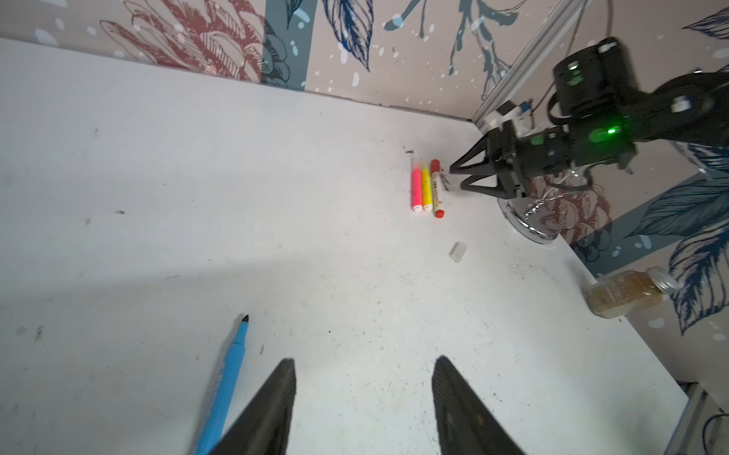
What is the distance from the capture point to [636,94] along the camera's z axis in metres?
0.28

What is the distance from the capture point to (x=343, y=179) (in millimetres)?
412

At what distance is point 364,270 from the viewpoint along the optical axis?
33.3cm

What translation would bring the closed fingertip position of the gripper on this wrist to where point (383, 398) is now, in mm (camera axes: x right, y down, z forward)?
(21, 116, 163)

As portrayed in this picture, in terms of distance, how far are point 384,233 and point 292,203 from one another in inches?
5.42

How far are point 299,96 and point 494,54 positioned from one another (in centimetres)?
52.4

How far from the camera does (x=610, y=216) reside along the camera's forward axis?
57.3 centimetres

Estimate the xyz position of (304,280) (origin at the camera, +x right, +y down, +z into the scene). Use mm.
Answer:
(-67, 62, 294)

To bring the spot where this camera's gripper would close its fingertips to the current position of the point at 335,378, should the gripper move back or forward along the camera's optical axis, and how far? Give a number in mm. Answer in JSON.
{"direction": "forward", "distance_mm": 155}

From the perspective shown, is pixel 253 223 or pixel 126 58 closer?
pixel 253 223

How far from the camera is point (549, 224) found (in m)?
0.57

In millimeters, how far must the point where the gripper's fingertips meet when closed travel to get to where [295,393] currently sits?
27

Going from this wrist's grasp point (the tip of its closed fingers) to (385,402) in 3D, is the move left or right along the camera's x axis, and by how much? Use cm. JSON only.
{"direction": "right", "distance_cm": 2.3}

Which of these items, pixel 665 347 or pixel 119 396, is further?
pixel 665 347

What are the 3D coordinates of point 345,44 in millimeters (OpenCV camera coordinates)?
(-35, -334, 513)

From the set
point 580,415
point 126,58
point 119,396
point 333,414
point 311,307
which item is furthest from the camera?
point 126,58

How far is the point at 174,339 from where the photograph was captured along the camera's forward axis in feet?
0.72

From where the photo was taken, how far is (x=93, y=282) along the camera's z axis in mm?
219

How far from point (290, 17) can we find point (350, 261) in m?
0.41

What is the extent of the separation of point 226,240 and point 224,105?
23.0 centimetres

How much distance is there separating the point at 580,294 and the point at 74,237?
0.74 metres

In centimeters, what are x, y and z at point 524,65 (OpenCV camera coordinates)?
(43.7, -39.7, 69.2)

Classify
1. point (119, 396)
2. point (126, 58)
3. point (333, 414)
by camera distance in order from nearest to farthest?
point (119, 396)
point (333, 414)
point (126, 58)

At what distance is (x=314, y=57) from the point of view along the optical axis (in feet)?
1.67

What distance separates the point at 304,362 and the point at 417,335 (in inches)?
5.44

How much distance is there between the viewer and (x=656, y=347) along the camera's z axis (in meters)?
0.53

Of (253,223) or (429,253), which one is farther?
(429,253)
